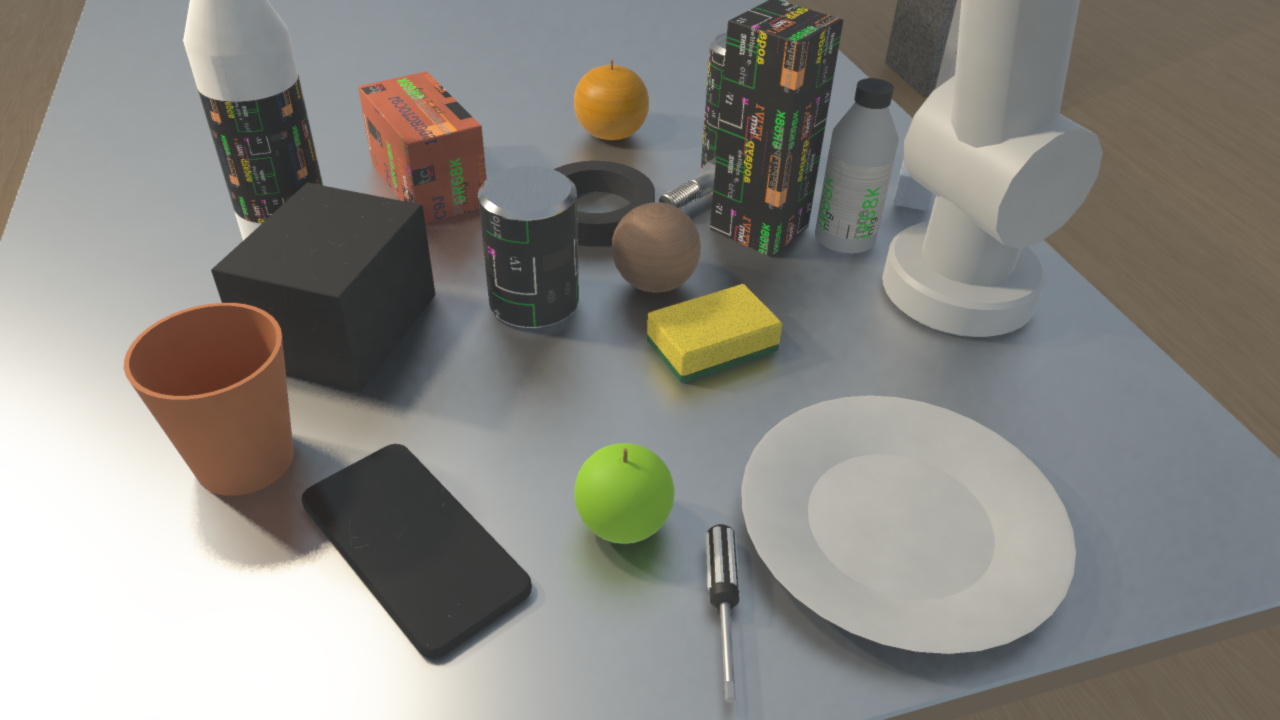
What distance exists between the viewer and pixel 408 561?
579 mm

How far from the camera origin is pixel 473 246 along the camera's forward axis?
0.846 metres

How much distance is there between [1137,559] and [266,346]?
0.578 m

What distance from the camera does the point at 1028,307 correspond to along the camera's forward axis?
75.9 cm

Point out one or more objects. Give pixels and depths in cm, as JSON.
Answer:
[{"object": "can", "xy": [530, 245], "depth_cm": 70.4}, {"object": "sponge", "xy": [713, 332], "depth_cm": 71.9}]

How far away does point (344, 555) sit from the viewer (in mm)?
583

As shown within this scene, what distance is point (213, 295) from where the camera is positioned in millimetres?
784

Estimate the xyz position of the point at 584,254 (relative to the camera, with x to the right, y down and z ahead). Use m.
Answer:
(-0.049, -0.094, 0.841)

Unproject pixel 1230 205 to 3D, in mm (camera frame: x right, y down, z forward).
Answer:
(1393, -364, 2237)

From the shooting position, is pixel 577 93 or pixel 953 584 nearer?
pixel 953 584

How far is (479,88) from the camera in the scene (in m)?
1.081

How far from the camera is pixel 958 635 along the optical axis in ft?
1.778

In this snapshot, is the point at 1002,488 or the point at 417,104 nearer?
the point at 1002,488

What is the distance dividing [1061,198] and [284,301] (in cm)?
56.9

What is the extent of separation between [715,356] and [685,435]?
73mm

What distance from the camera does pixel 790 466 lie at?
642 millimetres

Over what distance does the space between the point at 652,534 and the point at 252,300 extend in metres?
0.329

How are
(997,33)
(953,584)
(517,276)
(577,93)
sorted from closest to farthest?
(953,584) < (997,33) < (517,276) < (577,93)
